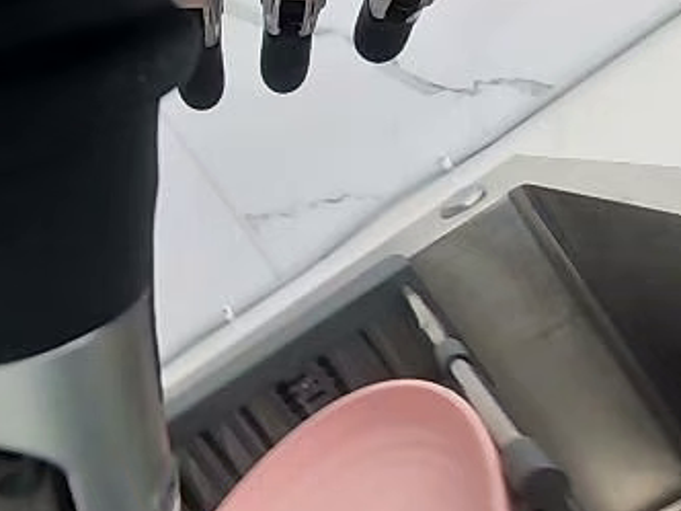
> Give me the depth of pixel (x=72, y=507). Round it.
Looks like 7 centimeters.
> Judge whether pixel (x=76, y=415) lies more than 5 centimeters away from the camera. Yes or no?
Yes.
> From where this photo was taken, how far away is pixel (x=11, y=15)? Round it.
It's about 4 centimeters away.
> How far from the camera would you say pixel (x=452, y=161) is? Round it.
I'd estimate 51 centimeters.
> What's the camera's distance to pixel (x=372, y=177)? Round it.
Depth: 51 centimeters.
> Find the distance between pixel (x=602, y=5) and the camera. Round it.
About 49 centimeters from the camera.
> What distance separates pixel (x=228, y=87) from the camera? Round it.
Roughly 48 centimeters from the viewpoint.
